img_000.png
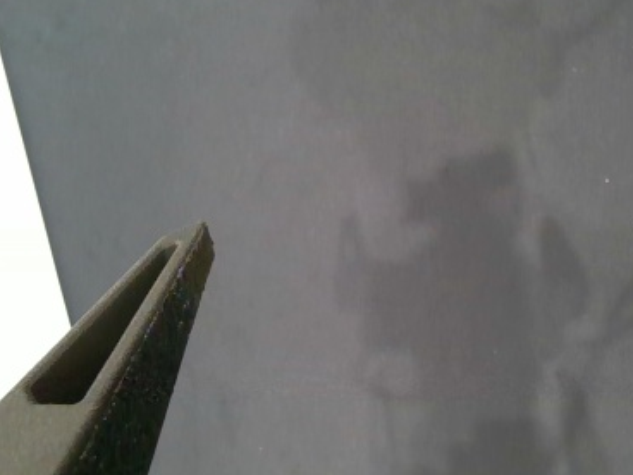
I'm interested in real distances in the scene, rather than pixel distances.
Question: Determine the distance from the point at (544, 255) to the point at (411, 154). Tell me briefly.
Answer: Around 8.9 centimetres, point to point.

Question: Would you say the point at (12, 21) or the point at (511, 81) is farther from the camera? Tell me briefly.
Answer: the point at (12, 21)

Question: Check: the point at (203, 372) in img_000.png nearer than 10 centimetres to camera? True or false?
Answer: False

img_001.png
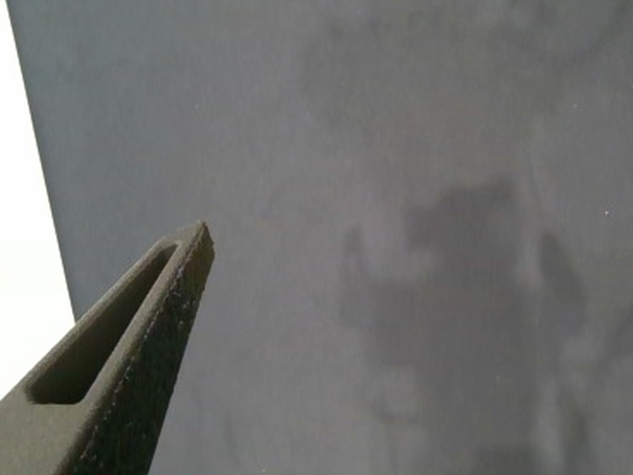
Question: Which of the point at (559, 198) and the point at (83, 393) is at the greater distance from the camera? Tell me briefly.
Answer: the point at (559, 198)

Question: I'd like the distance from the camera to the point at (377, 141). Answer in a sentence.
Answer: The depth is 30.8 centimetres.

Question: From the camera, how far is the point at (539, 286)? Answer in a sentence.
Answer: The depth is 29.2 centimetres.

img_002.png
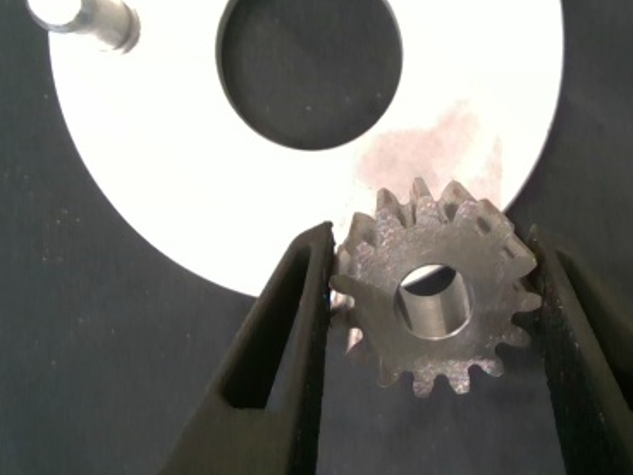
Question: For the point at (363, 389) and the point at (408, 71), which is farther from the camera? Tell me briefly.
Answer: The point at (363, 389), by depth.

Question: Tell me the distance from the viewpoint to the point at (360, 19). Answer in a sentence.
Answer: I'd estimate 15.6 centimetres.

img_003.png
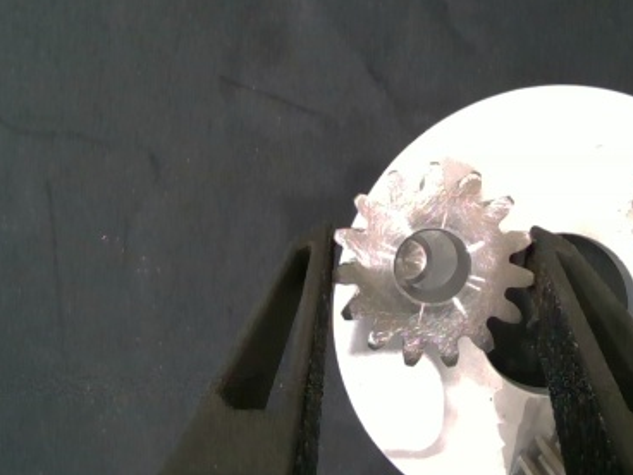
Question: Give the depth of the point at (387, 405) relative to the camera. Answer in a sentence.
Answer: That's 16.8 centimetres.

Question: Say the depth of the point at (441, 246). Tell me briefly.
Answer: Somewhere near 11.2 centimetres.

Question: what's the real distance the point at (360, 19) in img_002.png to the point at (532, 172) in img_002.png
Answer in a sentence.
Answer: The distance is about 6.6 centimetres.

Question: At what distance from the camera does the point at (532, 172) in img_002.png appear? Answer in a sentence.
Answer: Its depth is about 16.1 centimetres.

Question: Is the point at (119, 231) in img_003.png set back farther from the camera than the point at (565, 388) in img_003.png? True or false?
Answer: True

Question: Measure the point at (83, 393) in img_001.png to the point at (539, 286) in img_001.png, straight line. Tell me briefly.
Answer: Roughly 25.8 centimetres in a straight line.

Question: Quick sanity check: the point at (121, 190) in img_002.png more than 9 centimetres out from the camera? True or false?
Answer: True

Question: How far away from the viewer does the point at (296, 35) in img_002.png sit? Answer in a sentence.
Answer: The point at (296, 35) in img_002.png sits about 15.8 centimetres away.

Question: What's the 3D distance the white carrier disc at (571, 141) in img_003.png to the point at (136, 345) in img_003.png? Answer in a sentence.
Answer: It comes to 14.7 centimetres.

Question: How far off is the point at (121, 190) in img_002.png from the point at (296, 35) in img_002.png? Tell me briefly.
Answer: Approximately 6.5 centimetres.

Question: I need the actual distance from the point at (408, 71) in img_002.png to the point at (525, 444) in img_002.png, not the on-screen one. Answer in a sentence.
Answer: They're about 12.4 centimetres apart.

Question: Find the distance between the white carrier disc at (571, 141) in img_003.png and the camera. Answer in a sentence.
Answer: The white carrier disc at (571, 141) in img_003.png sits about 16.0 centimetres away.

